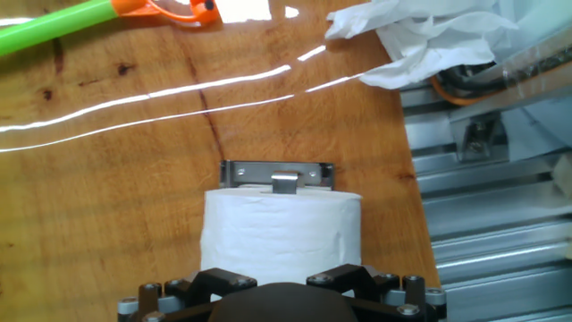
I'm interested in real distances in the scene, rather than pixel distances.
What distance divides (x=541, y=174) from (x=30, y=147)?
0.464 m

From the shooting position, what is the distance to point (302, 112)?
0.369 metres

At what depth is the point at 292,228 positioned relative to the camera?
0.810 ft

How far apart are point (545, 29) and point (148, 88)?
1.095ft

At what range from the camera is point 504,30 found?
1.086ft

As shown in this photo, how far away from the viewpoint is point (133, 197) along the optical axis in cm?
36.6

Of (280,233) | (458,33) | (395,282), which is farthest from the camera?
(458,33)

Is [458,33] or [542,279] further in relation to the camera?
[542,279]

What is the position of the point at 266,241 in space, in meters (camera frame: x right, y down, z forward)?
(-0.013, 0.052, 0.249)

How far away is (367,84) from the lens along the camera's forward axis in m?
0.369

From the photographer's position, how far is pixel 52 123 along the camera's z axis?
1.208ft

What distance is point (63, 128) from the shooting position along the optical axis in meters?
0.368

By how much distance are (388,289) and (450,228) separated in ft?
0.728

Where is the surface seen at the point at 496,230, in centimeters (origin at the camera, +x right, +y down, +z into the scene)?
(18.8, 6.6, 36.7)

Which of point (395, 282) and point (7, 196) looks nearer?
point (395, 282)

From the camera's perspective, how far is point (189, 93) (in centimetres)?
36.9

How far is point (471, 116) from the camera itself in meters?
0.334

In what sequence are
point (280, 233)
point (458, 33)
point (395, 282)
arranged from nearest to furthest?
point (395, 282) → point (280, 233) → point (458, 33)

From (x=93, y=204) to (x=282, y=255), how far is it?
0.210 meters

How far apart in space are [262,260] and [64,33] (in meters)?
0.273

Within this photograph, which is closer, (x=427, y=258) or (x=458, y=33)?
(x=458, y=33)

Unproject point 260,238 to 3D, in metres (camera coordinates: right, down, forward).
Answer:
(-0.017, 0.050, 0.250)

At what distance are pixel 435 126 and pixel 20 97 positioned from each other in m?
0.380
